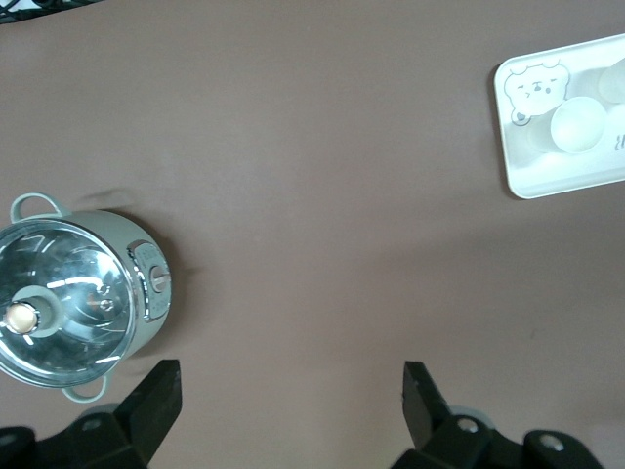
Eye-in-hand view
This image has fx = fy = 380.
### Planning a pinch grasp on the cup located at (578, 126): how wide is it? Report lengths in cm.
About 7.2 centimeters

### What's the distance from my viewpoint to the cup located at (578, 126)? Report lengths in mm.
About 527 millimeters

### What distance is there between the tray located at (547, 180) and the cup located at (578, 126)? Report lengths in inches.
About 4.1 inches

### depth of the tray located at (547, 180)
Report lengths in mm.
About 609 millimeters

